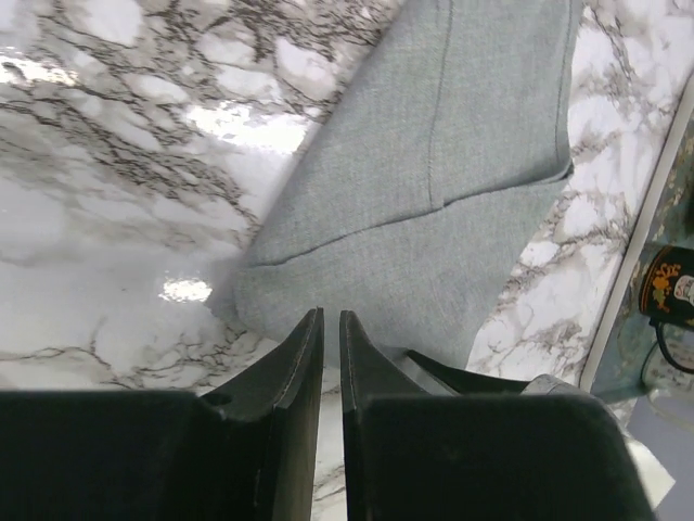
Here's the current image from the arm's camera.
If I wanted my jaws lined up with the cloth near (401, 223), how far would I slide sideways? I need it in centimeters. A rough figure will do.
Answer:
4 centimeters right
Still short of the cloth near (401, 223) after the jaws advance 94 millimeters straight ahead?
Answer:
yes
